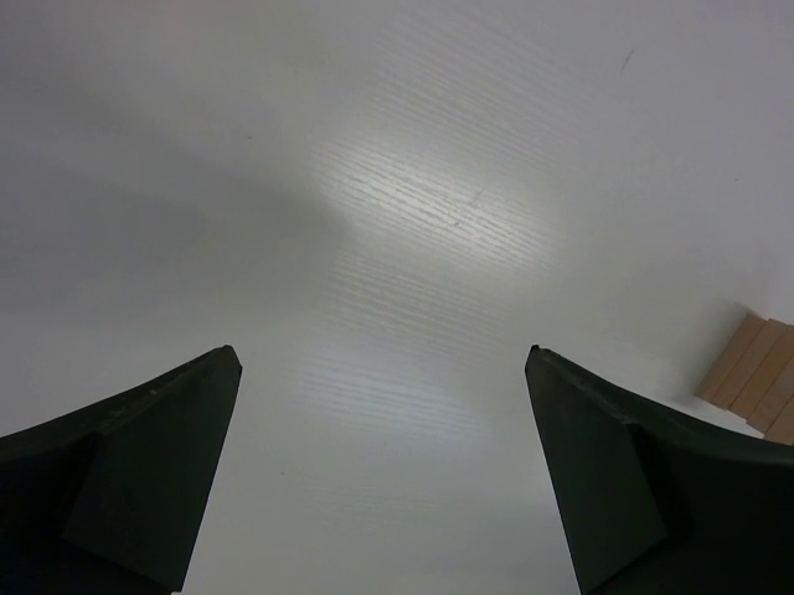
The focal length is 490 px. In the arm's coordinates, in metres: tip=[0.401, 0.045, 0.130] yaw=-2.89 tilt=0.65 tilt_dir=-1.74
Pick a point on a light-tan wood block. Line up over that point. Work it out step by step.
Light-tan wood block: pixel (773, 360)
Where the gripper would land: (320, 272)
Error right in the image ~ 0.316 m
Error up in the image ~ -0.081 m
Image right, in the arm's axes = (cos(yaw), sin(yaw)) = (cos(-2.89), sin(-2.89)) = (-0.969, -0.249)
Image up, in the arm's axes = (-sin(yaw), cos(yaw)) = (0.249, -0.969)
Move = error right * image right + error up * image up = 0.316 * (-0.969, -0.249) + (-0.081) * (0.249, -0.969) = (-0.326, 0.000) m
New position = tip + move = (0.401, 0.045) + (-0.326, 0.000) = (0.075, 0.045) m
Distance to move = sqrt((-0.326)**2 + 0.000**2) = 0.326 m
Lined up already (within 0.02 m)? 0.326 >= 0.02, so no
